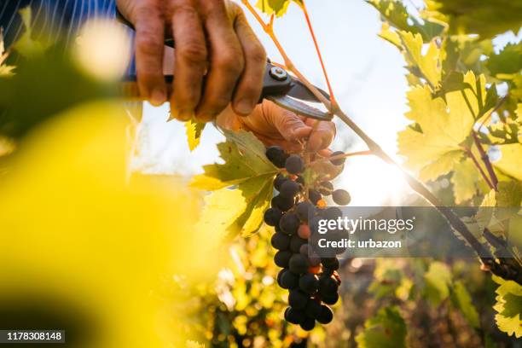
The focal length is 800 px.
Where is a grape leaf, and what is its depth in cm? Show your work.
Pixel: (437, 129)
Edges: (420, 177), (470, 72)
Apparent size = √((470 - 420)² + (177 - 72)²) = 116 px
True size ≈ 10.2 cm
Distance from the camera = focal length × true size / apparent size = 800 × 10.2 / 116 = 70.3 cm
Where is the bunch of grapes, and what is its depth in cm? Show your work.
Pixel: (298, 236)
Edges: (295, 154), (312, 327)
Apparent size = √((312 - 295)² + (327 - 154)²) = 174 px
True size ≈ 14.2 cm
Distance from the camera = focal length × true size / apparent size = 800 × 14.2 / 174 = 65.3 cm
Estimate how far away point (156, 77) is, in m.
0.625
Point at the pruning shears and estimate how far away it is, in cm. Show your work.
Pixel: (270, 89)
Edges: (118, 20), (332, 115)
Apparent size = √((332 - 118)² + (115 - 20)²) = 234 px
True size ≈ 19.9 cm
Distance from the camera = focal length × true size / apparent size = 800 × 19.9 / 234 = 68.0 cm
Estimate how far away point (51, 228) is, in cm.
34.9
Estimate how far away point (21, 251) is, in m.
0.345
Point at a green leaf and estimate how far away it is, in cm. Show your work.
Pixel: (243, 190)
Edges: (225, 237), (248, 132)
Apparent size = √((248 - 225)² + (237 - 132)²) = 107 px
True size ≈ 9.0 cm
Distance from the camera = focal length × true size / apparent size = 800 × 9.0 / 107 = 67.3 cm
